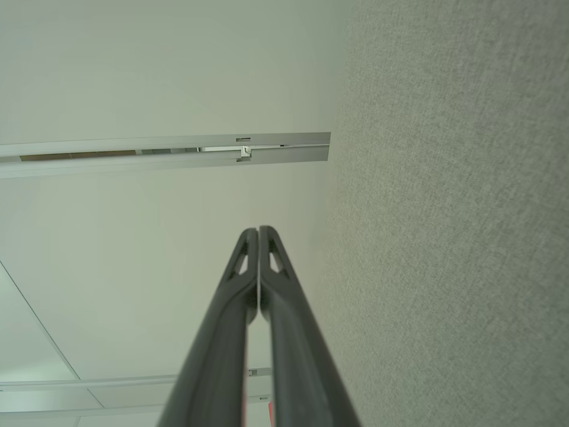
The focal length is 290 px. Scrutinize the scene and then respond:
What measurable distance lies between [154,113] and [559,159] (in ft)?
2.29

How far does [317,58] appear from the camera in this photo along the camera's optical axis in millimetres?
642

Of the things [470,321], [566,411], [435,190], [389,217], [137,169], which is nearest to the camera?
[566,411]

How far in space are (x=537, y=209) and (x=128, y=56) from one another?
0.71 m

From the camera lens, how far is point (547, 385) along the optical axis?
0.14 metres

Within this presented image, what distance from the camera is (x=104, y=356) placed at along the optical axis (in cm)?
109.9

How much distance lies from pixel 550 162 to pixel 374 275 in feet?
0.57

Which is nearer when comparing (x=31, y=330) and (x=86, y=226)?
(x=86, y=226)

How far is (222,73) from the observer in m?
0.63

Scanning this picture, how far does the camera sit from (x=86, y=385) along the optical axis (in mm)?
1188

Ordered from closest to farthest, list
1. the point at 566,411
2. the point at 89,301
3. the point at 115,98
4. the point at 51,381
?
the point at 566,411 < the point at 115,98 < the point at 89,301 < the point at 51,381

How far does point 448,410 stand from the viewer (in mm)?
199

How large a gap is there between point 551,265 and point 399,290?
118 mm

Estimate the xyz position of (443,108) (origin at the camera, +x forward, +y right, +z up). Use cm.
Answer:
(19.2, 9.8, 6.5)

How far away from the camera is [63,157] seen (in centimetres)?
67.3

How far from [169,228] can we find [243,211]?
8.87 inches

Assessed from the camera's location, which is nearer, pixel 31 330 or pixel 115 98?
pixel 115 98

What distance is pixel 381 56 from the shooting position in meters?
0.26

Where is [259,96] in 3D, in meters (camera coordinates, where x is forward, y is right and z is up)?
(0.666, -0.058, 0.267)

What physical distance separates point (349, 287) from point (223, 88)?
0.52m

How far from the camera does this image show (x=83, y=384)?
1.18 m

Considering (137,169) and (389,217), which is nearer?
(389,217)

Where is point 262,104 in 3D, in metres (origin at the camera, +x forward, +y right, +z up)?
(0.676, -0.050, 0.253)
